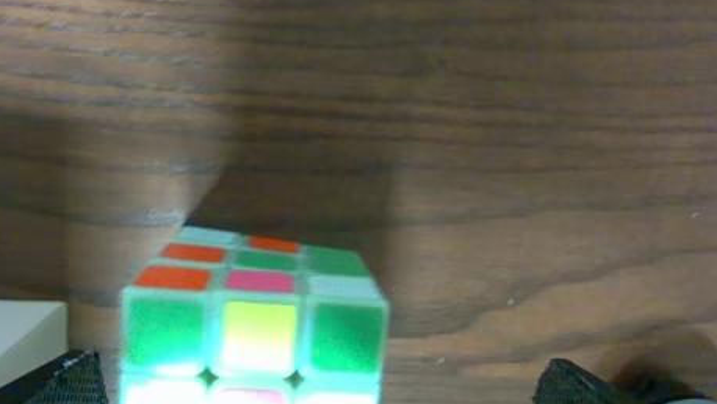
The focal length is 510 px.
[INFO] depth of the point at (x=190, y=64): 14.7 centimeters.
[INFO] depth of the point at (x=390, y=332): 16.8 centimeters.
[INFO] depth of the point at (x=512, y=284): 17.3 centimeters.
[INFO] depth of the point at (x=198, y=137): 15.0 centimeters.
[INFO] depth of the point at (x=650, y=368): 18.6 centimeters.
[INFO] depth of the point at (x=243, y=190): 15.4 centimeters.
